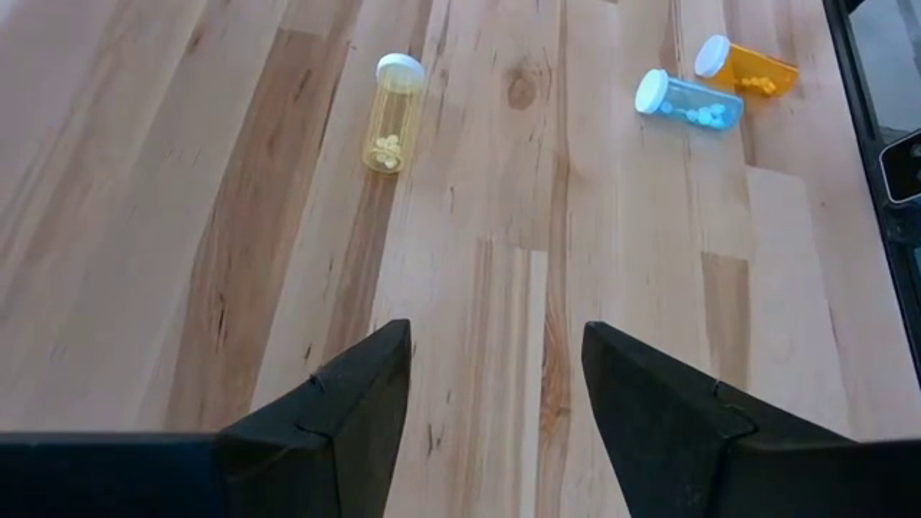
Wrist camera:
Prompt: In the camera image, which way should you not move to go from the yellow bottle at (x=392, y=111) toward the blue bottle at (x=688, y=100), left or right?
Response: left

Prompt: In a copy of this image mirrored top-to-bottom, is the blue bottle at (x=688, y=100) to the left or right of the yellow bottle at (x=392, y=111)?
Response: right

